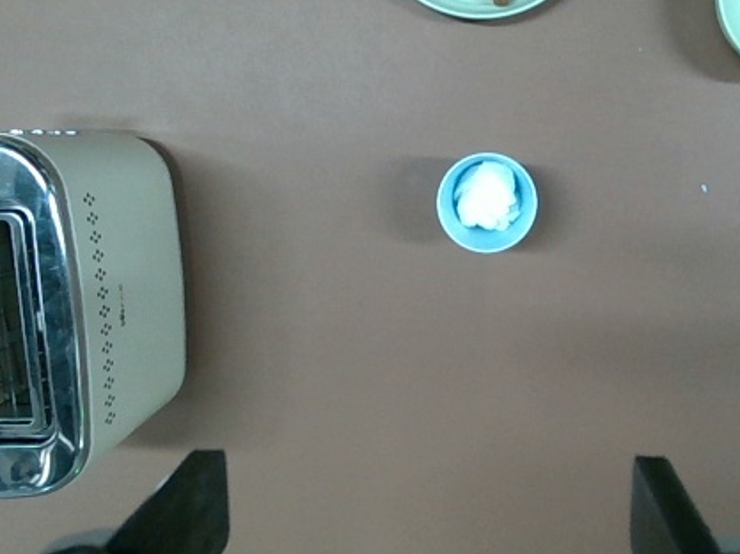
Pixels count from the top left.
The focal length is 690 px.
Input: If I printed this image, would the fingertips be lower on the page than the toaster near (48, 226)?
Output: yes
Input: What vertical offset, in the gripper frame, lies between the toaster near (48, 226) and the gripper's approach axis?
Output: 0.042 m up
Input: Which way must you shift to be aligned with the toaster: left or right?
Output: left
